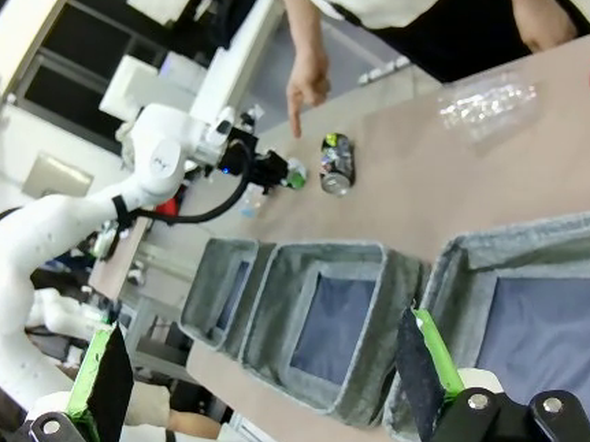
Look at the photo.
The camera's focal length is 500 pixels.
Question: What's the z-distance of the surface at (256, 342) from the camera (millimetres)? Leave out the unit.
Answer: 800

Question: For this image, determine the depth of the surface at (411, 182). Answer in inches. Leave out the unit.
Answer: 28.9

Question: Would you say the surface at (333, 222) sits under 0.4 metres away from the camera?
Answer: no

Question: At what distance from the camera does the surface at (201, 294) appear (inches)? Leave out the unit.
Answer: 44.2

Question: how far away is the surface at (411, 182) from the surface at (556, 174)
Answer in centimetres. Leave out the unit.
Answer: 25.7

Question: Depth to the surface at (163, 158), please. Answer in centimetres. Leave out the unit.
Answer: 92.6

